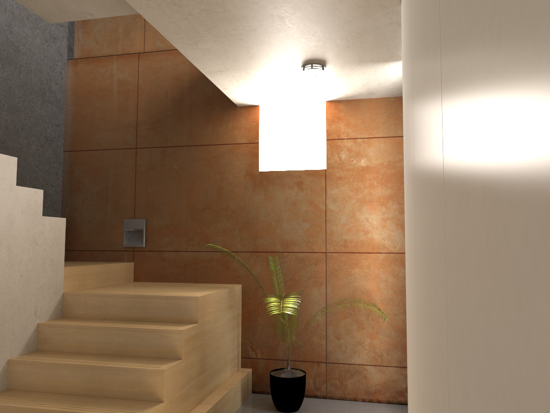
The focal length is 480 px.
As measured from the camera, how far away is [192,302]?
3.24 metres

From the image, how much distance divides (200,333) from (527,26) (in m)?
3.14

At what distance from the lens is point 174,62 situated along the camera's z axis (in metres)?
4.51

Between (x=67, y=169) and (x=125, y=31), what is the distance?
1487mm

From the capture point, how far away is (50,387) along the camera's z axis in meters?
2.87

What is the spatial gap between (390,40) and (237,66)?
1071 millimetres

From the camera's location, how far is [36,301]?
10.5 ft

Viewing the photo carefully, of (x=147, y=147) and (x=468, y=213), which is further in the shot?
(x=147, y=147)

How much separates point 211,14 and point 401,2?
101 cm

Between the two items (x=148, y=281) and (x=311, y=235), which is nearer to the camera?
(x=311, y=235)

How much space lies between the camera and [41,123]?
4.41 metres

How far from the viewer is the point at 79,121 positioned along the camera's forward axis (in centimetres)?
469

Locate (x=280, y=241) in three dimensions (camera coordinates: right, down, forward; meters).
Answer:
(0.05, 0.31, 4.15)

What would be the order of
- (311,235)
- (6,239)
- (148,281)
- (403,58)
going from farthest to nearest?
(148,281), (311,235), (6,239), (403,58)

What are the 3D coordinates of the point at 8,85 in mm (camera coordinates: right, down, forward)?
(-2254, -1024, 4027)

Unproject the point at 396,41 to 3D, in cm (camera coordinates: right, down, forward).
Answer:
(75, -101, 292)

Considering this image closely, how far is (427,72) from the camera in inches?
42.9

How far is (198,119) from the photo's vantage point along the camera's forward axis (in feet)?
14.5

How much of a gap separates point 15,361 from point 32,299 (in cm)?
40

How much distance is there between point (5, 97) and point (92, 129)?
83 cm

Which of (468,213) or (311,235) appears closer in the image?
(468,213)

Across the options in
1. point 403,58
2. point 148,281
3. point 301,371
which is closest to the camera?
point 403,58

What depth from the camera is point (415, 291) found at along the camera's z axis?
64.3 inches
